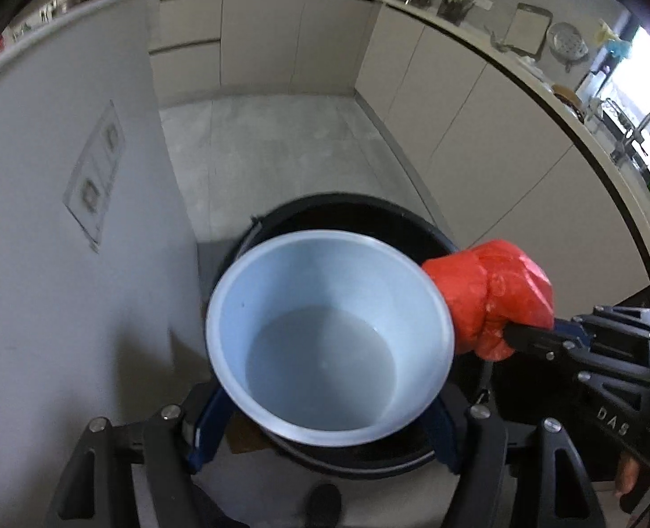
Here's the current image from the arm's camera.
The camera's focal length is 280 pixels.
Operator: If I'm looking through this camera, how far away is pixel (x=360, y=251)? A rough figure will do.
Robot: 0.11 meters
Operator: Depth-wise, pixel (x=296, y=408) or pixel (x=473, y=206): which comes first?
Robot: pixel (x=296, y=408)
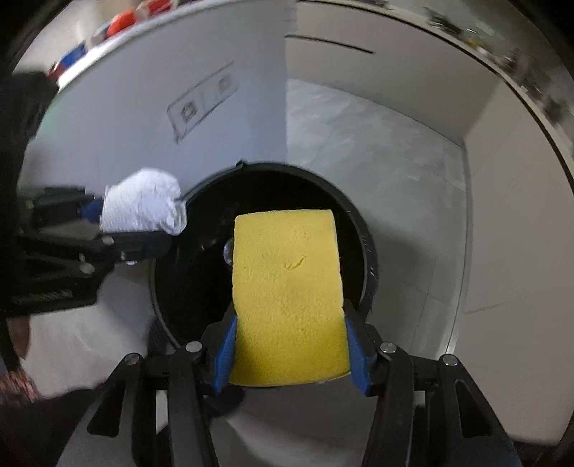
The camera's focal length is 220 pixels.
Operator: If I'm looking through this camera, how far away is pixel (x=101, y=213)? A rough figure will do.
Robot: 0.11 meters
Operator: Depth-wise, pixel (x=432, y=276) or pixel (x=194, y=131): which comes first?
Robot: pixel (x=194, y=131)
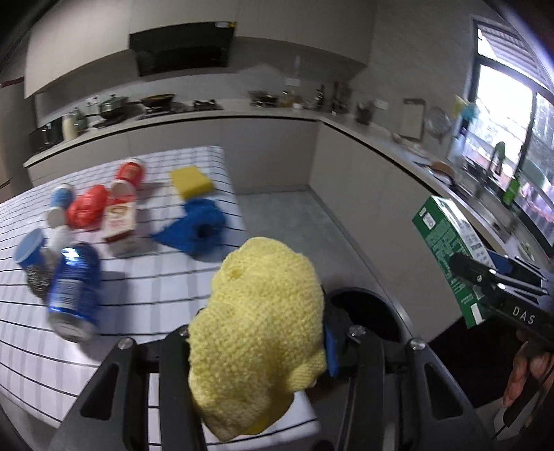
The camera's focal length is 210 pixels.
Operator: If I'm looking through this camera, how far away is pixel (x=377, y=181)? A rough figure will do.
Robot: 1.18 meters
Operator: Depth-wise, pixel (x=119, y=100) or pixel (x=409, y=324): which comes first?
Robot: pixel (x=409, y=324)
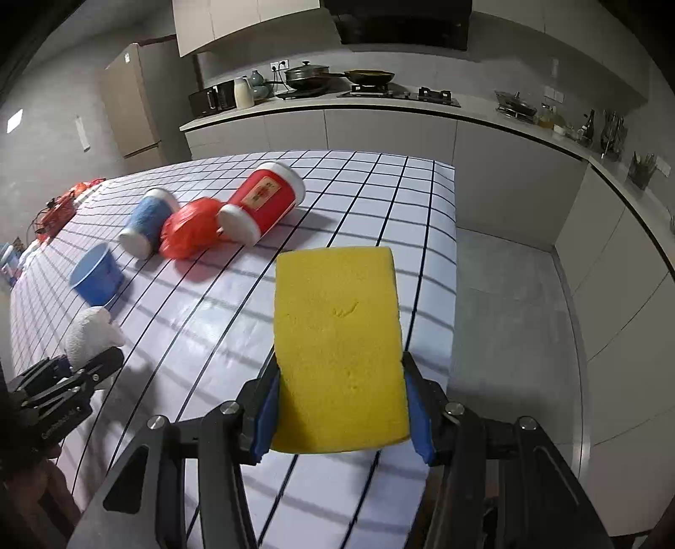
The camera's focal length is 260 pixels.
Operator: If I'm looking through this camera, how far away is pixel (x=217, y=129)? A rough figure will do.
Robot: 1.48 meters
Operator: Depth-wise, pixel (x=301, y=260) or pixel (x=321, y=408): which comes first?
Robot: pixel (x=321, y=408)
